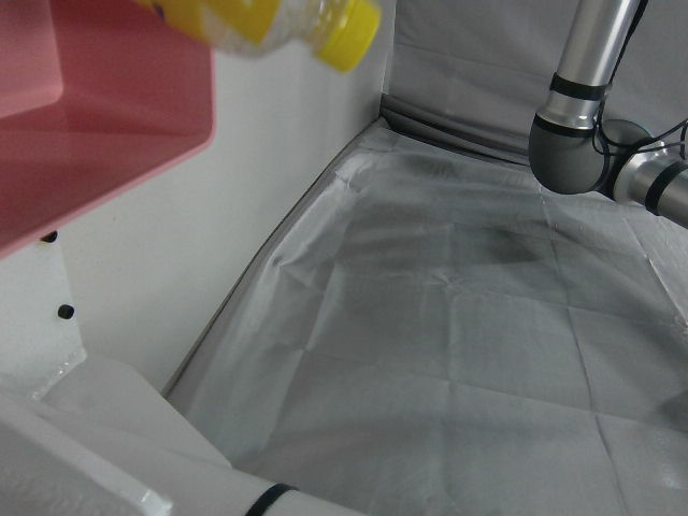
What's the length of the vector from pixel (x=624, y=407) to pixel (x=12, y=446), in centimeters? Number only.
65.7

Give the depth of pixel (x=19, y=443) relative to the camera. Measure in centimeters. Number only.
19.9

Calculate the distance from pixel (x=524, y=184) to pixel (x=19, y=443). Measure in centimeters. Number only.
112.2

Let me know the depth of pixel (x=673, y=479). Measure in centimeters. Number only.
55.1

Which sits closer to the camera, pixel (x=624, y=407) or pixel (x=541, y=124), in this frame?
pixel (x=624, y=407)

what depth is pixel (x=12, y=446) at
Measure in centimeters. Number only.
19.7

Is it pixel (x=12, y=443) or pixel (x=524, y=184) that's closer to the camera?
pixel (x=12, y=443)

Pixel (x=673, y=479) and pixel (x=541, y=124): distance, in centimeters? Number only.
51.1

